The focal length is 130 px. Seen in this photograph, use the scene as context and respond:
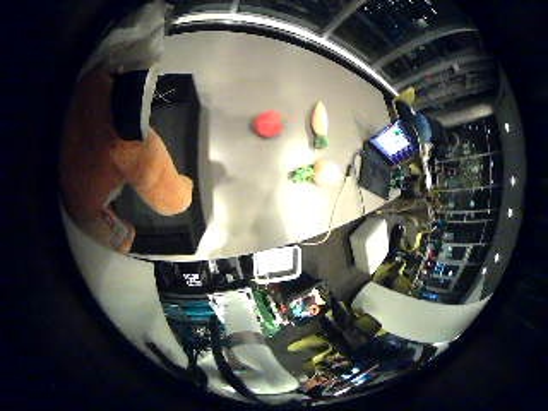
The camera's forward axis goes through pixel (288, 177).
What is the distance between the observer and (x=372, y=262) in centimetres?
113.6

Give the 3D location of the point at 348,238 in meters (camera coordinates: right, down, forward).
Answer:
(0.738, 0.860, 1.422)

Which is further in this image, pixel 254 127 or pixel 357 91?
pixel 357 91

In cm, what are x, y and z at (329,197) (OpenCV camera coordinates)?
(16.2, 11.0, 51.0)

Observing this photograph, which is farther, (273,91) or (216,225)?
(273,91)

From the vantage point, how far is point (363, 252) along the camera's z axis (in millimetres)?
1171

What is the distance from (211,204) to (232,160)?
0.146 metres

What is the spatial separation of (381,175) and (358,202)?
0.865 feet

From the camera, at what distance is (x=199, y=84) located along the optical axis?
32.7 centimetres

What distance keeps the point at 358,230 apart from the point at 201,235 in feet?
5.418

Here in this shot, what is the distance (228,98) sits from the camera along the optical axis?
372 mm

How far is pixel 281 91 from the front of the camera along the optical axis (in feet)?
1.517

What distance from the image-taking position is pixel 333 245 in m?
1.315

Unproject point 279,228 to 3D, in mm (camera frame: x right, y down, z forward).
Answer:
(-35, 193, 407)

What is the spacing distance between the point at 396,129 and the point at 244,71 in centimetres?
75.9

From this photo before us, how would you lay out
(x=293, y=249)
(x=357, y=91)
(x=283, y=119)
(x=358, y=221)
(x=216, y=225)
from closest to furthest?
1. (x=216, y=225)
2. (x=283, y=119)
3. (x=357, y=91)
4. (x=293, y=249)
5. (x=358, y=221)

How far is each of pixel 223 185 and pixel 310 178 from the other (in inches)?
11.30

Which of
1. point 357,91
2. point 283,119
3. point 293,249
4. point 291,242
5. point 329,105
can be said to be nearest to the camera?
point 291,242

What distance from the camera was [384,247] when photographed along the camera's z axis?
125.3 cm

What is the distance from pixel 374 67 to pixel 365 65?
1.168ft

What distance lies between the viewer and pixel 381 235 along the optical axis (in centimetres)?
123.1

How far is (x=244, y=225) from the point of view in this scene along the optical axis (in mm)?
361
